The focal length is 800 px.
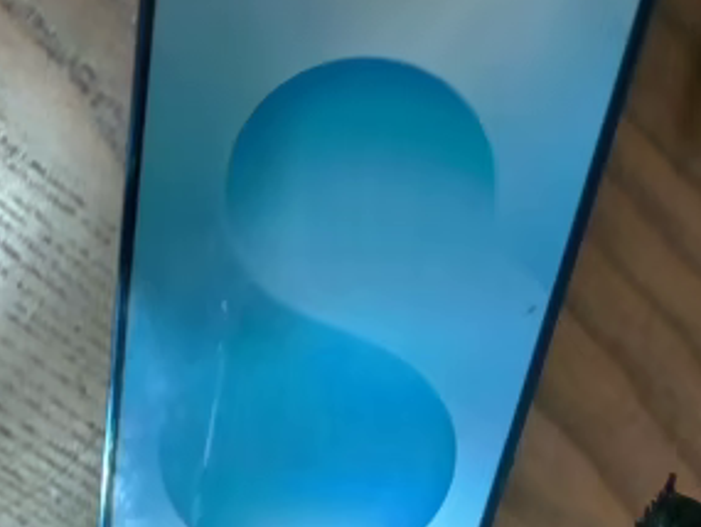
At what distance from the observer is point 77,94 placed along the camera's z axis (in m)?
0.13

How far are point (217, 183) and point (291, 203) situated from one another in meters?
0.01

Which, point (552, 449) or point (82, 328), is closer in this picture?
point (82, 328)

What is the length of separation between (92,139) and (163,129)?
0.02 metres

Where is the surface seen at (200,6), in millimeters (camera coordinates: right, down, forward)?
(-22, -37, 114)

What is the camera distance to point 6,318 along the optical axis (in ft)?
0.46

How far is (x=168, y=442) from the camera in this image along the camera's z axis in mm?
144

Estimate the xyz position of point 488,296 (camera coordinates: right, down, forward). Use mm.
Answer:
(23, 6, 138)

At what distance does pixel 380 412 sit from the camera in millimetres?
145

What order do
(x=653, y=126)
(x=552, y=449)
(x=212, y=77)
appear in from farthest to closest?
1. (x=552, y=449)
2. (x=653, y=126)
3. (x=212, y=77)

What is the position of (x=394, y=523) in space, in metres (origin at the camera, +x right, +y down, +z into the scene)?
(0.008, 0.050, 0.156)

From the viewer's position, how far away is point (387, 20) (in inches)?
4.64

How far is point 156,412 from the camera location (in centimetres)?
14.2

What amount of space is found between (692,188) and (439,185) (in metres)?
0.05

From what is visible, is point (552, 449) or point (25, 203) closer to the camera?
point (25, 203)

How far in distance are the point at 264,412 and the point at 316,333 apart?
0.060ft

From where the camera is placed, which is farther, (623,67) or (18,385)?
(18,385)

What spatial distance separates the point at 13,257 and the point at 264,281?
1.76 inches

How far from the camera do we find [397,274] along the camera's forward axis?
0.13 m

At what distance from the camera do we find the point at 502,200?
0.430 feet

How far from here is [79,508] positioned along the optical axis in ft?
0.52

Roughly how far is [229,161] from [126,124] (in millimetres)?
20

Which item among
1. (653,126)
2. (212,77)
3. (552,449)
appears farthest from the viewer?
(552,449)
